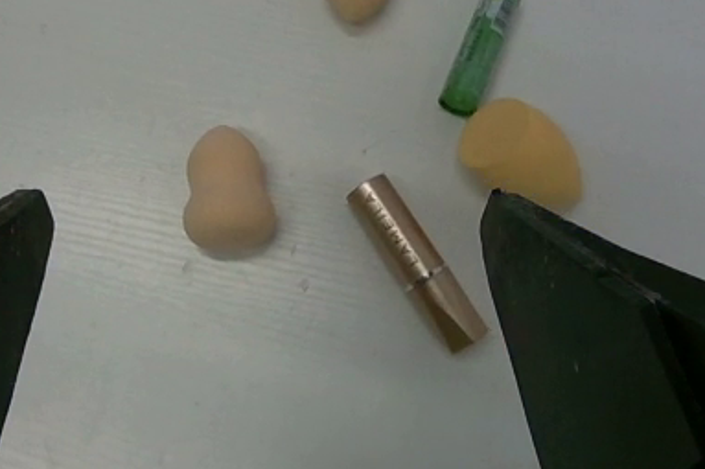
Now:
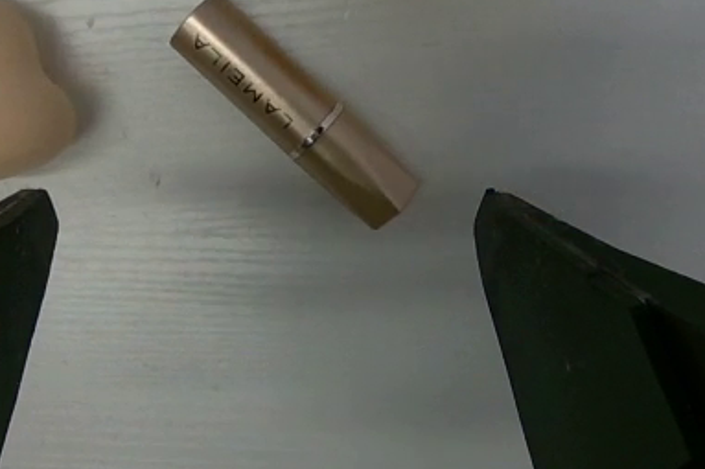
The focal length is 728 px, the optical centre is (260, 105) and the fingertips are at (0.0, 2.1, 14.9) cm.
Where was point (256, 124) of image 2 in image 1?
[386, 263]
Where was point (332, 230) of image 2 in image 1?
[419, 351]
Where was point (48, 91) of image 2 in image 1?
[260, 198]
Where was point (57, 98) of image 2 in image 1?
[264, 205]
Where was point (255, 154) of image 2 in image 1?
[376, 287]
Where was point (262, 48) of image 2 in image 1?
[404, 214]
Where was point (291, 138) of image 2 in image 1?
[410, 275]
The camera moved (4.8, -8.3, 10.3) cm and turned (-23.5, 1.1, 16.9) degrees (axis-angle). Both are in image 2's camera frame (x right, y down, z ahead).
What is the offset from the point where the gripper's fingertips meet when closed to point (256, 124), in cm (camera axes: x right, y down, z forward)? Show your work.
Match in image 1: (386, 263)
Lens distortion: small
Without the rotation = (386, 263) rotated by (23.5, -1.1, -16.9) degrees = (369, -78)
Shift in y = -78 - 124 = -202 px
Pixels from centre = -78 - 105 = -183 px
Depth = (focal length * move down - pixels from centre * move ahead) / shift = (728 * (-8.3) - (-183) * 10.3) / (-202) = (-6042.4 - (-1884.9)) / (-202) = -4157.5 / (-202) = 20.6 cm
Right of the camera = (x - centre x) * depth / focal length = (256 - 260) * 20.6 / 728 = -0.1 cm
Down from the camera = (y - centre y) * depth / focal length = (124 - 105) * 20.6 / 728 = 0.5 cm
From the fingertips = (right, down, depth) - fingertips = (-0.1, 0.5, 20.6) - (0.0, 2.1, 14.9) = (-0.1, -1.6, 5.7) cm
If I closed now, would that point be between the fingertips? no
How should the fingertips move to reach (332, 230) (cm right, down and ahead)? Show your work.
Match in image 1: (419, 351)
Lens distortion: small
Without the rotation = (419, 351) rotated by (23.5, -1.1, -16.9) degrees = (418, -5)
Shift in y = -5 - 230 = -235 px
Pixels from centre = -5 - 105 = -110 px
Depth = (focal length * move down - pixels from centre * move ahead) / shift = (728 * (-8.3) - (-110) * 10.3) / (-235) = (-6042.4 - (-1133)) / (-235) = -4909.4 / (-235) = 20.9 cm
Right of the camera = (x - centre x) * depth / focal length = (332 - 260) * 20.9 / 728 = 2.1 cm
Down from the camera = (y - centre y) * depth / focal length = (230 - 105) * 20.9 / 728 = 3.6 cm
From the fingertips = (right, down, depth) - fingertips = (2.1, 3.6, 20.9) - (0.0, 2.1, 14.9) = (2.1, 1.5, 6.0) cm
If I closed now, would that point be between the fingertips? no
